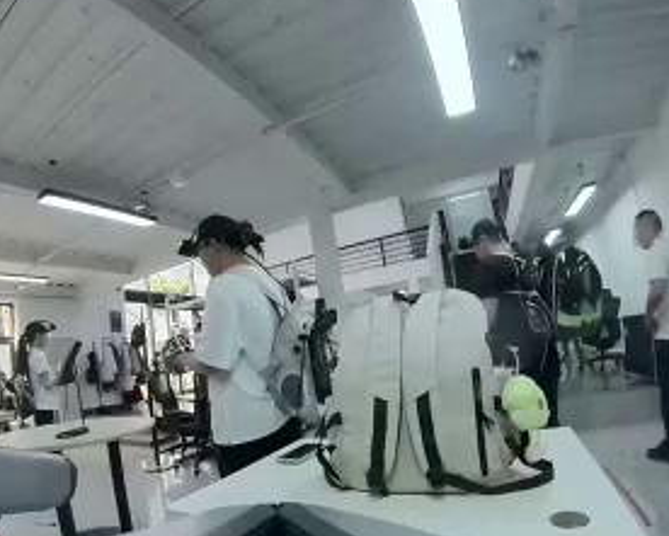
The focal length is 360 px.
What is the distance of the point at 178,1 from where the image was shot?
1606 millimetres

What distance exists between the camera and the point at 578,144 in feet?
11.160

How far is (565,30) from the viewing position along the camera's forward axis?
196.2 cm

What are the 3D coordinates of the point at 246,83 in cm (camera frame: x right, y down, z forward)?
(-54.7, -122.2, 228.4)

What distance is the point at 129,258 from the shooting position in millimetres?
4908

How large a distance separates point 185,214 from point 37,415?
2645 millimetres

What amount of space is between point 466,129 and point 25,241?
16.660 feet

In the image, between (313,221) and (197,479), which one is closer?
(197,479)

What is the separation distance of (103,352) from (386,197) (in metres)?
4.198

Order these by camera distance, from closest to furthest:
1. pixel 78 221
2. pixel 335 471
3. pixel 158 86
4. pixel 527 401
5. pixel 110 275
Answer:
1. pixel 527 401
2. pixel 335 471
3. pixel 158 86
4. pixel 78 221
5. pixel 110 275

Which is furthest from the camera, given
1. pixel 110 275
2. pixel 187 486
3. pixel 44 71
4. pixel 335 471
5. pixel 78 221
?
pixel 110 275

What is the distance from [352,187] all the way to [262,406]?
325.1 cm

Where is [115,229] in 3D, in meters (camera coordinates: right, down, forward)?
(-2.600, -0.536, 3.953)

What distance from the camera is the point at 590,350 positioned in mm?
4145

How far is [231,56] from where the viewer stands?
6.866 ft

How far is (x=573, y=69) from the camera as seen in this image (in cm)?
254.8

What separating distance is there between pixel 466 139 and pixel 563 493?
11.906 feet

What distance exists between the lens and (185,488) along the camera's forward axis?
246.9 cm

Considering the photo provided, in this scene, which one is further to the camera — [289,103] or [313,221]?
[313,221]

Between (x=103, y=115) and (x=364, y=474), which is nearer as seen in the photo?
(x=364, y=474)

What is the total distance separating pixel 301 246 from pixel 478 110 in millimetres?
2576

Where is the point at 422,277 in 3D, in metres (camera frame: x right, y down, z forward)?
(1.284, 0.125, 5.329)

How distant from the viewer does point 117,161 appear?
2809mm
